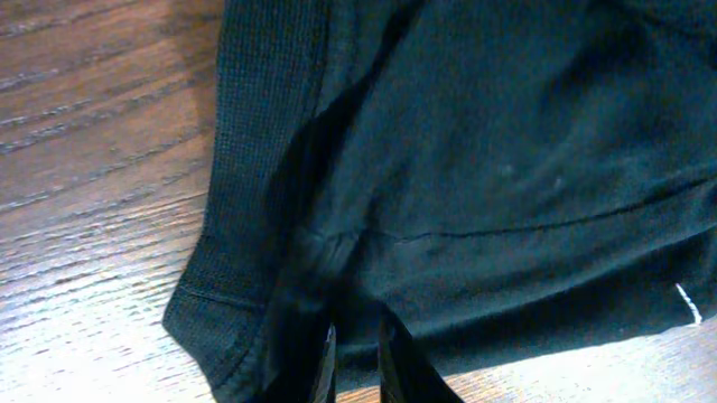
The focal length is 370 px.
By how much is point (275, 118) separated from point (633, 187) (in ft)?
0.339

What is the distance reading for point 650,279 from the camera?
125mm

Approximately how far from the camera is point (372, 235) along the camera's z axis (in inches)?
3.57

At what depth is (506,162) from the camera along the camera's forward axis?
92 mm

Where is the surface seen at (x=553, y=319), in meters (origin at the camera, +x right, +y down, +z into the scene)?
(0.064, 0.039, 0.120)

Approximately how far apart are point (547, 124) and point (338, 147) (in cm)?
5.3

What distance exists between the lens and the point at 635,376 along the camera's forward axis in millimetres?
146

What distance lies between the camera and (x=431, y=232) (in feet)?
0.308

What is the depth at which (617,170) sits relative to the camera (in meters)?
0.102

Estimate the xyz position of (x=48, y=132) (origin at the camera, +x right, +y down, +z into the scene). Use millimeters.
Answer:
(-59, -13, 68)

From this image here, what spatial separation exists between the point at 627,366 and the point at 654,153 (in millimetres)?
91

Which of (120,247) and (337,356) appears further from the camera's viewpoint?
(337,356)

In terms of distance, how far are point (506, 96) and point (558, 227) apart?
43 millimetres

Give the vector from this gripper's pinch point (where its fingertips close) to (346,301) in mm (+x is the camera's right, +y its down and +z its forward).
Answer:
(-3, -8, 0)

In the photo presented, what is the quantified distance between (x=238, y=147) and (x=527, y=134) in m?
0.069

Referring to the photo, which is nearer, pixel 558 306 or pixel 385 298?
pixel 385 298

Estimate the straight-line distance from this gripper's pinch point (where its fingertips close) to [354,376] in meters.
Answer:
0.020

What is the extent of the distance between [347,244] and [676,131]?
0.097 m

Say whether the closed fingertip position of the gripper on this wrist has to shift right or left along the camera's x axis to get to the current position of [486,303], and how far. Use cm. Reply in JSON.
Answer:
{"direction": "right", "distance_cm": 3.9}

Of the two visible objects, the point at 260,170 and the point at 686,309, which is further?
the point at 686,309

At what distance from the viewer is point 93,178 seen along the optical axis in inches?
2.86

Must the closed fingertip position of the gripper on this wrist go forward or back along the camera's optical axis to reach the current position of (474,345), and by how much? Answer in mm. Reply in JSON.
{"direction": "forward", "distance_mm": 20}

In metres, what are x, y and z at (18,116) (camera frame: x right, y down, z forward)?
(-0.063, -0.016, 0.066)

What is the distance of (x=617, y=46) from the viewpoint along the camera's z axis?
9.1cm

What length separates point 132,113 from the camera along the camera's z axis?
7.0 centimetres

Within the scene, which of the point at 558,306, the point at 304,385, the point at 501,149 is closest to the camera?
the point at 304,385

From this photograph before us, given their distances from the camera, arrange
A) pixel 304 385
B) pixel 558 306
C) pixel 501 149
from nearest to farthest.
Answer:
pixel 304 385 → pixel 501 149 → pixel 558 306
